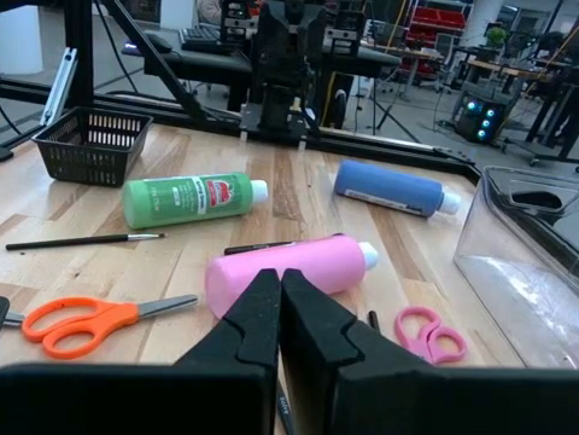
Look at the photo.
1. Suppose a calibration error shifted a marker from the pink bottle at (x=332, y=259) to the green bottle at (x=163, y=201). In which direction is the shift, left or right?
Left.
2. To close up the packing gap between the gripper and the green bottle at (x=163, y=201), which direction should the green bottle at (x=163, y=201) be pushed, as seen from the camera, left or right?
Right.
